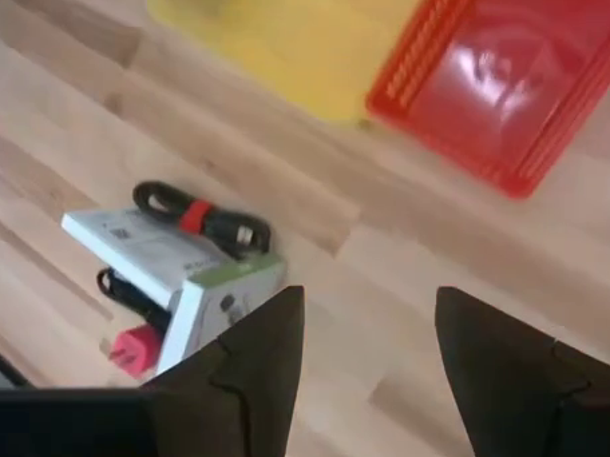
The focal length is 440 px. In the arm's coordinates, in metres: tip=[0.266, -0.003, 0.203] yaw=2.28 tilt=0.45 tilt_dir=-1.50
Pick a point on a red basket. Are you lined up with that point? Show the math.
Red basket: at (511, 55)
Where the gripper would land: (456, 225)
Error right in the picture ≈ 0.033 m
Error up in the picture ≈ 0.117 m
Picture right, in the arm's axes = (cos(yaw), sin(yaw)) = (cos(2.28), sin(2.28)) = (-0.651, 0.759)
Picture up, in the arm's axes = (-sin(yaw), cos(yaw)) = (-0.759, -0.651)
Move = error right · picture right + error up · picture up = 0.033 · (-0.651, 0.759) + 0.117 · (-0.759, -0.651) = (-0.110, -0.051) m
New position = tip + move = (0.266, -0.003) + (-0.110, -0.051) = (0.156, -0.054) m
Distance to move = √((-0.110)² + (-0.051)²) = 0.121 m
Lined up (within 0.02 m)? 0.121 ≥ 0.02, so no
